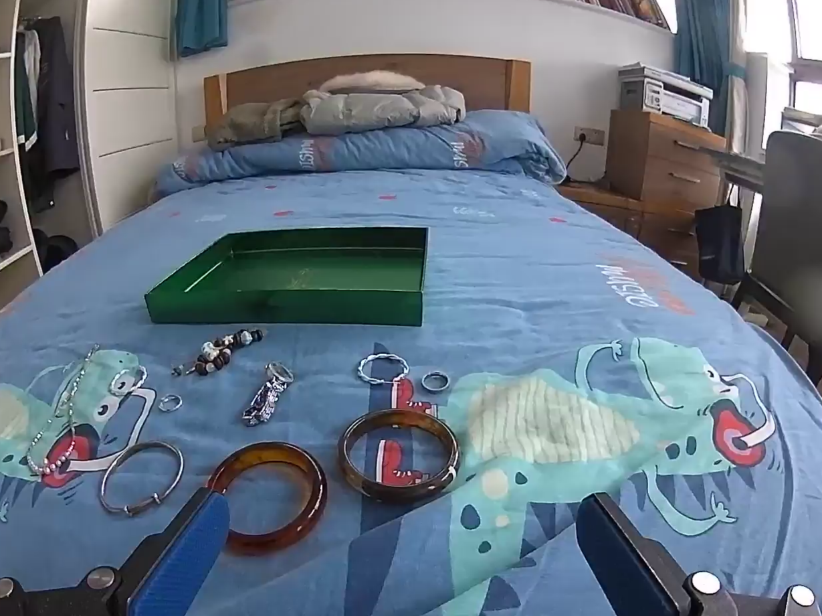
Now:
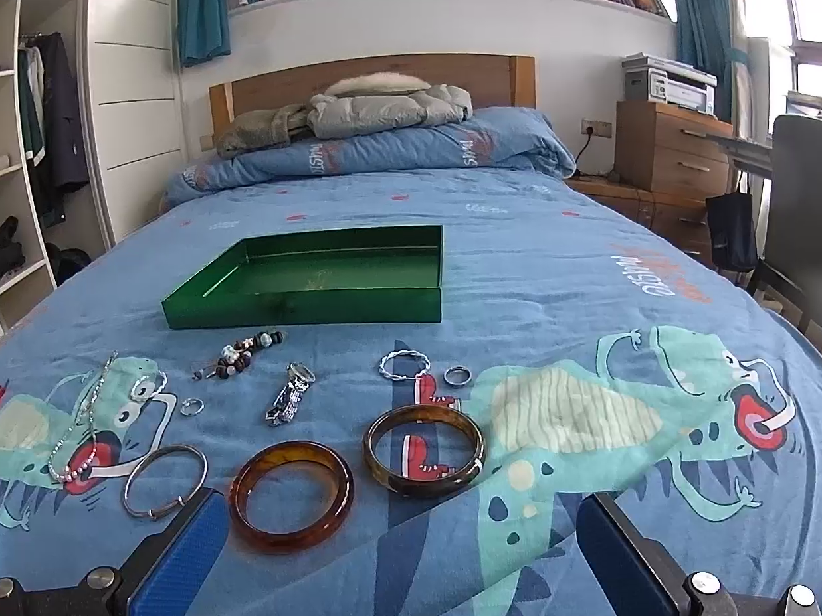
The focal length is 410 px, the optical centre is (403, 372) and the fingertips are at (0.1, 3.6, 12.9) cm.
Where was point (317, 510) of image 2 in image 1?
[290, 511]
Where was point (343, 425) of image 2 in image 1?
[319, 427]
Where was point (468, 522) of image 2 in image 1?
[440, 529]
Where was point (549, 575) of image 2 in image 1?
[519, 585]
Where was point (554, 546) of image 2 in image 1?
[525, 556]
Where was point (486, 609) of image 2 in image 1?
out of view
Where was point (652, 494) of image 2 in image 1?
[626, 508]
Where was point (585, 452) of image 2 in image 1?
[560, 463]
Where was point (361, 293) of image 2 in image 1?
[343, 293]
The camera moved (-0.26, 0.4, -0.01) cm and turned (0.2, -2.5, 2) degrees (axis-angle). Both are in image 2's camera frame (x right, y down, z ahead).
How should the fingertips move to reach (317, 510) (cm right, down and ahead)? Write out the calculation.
In image 1: (290, 511)
Lens distortion: small
Corrected for the turn = (290, 511) rotated by (-0.2, 2.5, -2) degrees = (314, 515)
Shift in y = 515 - 510 = 5 px, too small to triangulate
Depth by eye ≈ 22.1 cm
Right of the camera ≈ -4.9 cm
Down from the camera ≈ 7.9 cm
From the fingertips = (right, down, depth) - fingertips = (-4.9, 7.9, 22.1) - (0.1, 3.6, 12.9) = (-5.0, 4.3, 9.2) cm
Would the fingertips close on that exact spot? no
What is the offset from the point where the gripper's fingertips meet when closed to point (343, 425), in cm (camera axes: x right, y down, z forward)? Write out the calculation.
In image 1: (319, 427)
Lens distortion: small
Corrected for the turn = (319, 427) rotated by (-0.2, 2.5, -2) degrees = (339, 431)
Shift in y = 431 - 425 = 6 px, too small to triangulate
Depth by eye ≈ 27.4 cm
Right of the camera = (x - centre x) × depth / focal length = (343 - 403) × 27.4 / 410 = -4.0 cm
Down from the camera = (y - centre y) × depth / focal length = (425 - 372) × 27.4 / 410 = 3.5 cm
From the fingertips = (right, down, depth) - fingertips = (-4.0, 3.5, 27.4) - (0.1, 3.6, 12.9) = (-4.1, -0.1, 14.5) cm
Would the fingertips close on that exact spot? no
